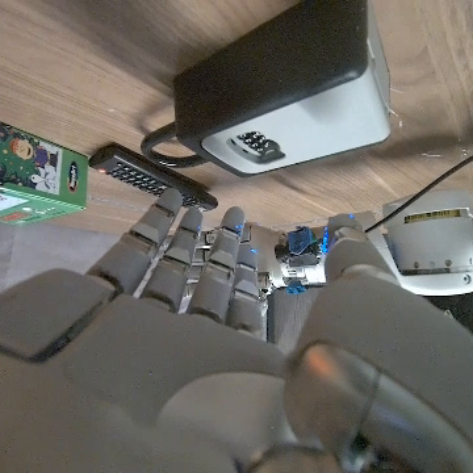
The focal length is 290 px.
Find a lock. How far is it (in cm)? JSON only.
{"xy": [284, 92], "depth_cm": 15.6}
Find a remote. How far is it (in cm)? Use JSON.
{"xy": [146, 176], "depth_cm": 32.1}
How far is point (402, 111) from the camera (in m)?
0.234
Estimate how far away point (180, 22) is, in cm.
15.7
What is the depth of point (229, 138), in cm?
19.3
